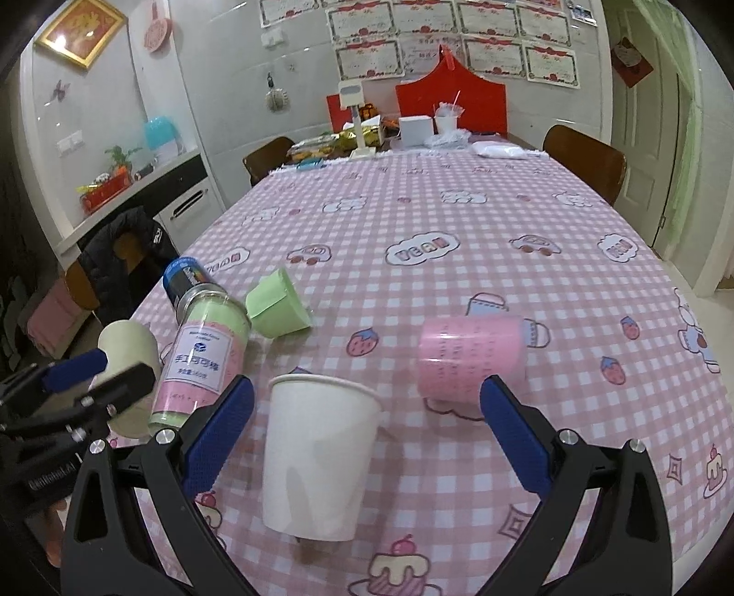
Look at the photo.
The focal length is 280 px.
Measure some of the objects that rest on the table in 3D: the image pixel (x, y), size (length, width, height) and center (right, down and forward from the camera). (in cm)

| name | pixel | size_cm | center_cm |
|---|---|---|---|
| white paper cup | [321, 435] | [8.4, 5.7, 7.0] | [-2.3, 9.7, 13.7] |

